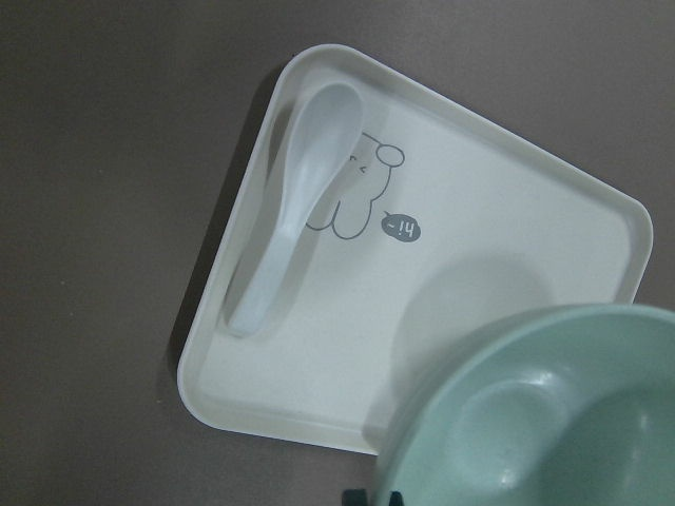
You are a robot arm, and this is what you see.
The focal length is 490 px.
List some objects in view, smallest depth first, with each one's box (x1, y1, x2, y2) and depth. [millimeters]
white spoon: [228, 83, 363, 336], 262 mm
white tray: [178, 45, 652, 453], 314 mm

